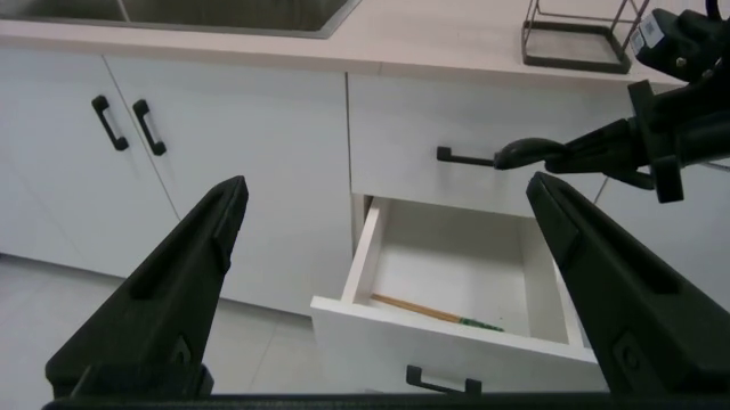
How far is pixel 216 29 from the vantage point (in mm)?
572

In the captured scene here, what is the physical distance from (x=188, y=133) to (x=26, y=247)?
768mm

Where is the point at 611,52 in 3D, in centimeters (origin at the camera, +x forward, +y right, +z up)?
(47.4, 31.8, 20.5)

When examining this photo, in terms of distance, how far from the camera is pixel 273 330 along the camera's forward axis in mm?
1001

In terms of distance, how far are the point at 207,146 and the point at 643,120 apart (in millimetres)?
599

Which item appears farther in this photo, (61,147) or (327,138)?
(61,147)

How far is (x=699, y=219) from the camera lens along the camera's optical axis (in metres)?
0.538

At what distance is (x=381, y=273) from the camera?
0.726m

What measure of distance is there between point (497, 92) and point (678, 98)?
8.97 inches

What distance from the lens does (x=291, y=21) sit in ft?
2.795

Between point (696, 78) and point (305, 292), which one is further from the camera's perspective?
point (305, 292)

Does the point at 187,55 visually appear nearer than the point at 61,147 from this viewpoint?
Yes

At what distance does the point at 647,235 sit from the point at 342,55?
1.735ft

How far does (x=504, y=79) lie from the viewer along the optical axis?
1.470 ft

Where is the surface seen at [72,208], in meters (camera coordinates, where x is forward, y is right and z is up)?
(0.853, -0.661, 0.010)

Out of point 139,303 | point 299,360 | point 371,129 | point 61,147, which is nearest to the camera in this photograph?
point 139,303

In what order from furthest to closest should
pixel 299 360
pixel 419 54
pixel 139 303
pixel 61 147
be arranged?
pixel 299 360 → pixel 61 147 → pixel 419 54 → pixel 139 303

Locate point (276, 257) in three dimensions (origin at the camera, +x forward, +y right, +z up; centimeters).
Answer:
(80.6, -18.4, -9.7)

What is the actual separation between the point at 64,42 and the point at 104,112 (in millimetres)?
116

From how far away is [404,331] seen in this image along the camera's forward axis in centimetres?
47.2

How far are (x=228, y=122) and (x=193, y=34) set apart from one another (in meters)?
0.135

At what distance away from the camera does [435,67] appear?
0.458 metres

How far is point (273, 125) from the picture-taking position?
1.912ft
